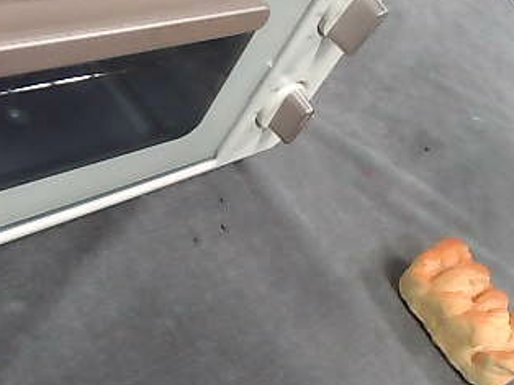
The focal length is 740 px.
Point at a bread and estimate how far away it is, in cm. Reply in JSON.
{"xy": [470, 313], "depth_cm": 48.4}
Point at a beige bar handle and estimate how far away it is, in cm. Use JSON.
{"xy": [76, 20], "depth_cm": 22.5}
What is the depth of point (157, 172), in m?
0.423
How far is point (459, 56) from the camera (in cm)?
78.6
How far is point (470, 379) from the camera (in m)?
0.496
